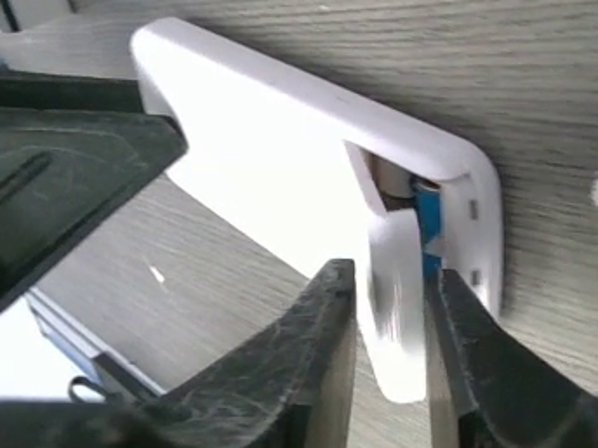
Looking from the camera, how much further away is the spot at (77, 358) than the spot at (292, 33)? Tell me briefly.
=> Roughly 19.4 inches farther from the camera.
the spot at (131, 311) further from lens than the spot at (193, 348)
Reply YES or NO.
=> YES
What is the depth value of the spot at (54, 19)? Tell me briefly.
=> Roughly 13.0 inches from the viewpoint.
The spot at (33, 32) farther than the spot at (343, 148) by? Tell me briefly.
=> About 7.8 inches.
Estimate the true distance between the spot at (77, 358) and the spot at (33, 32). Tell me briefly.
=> Close to 15.2 inches.
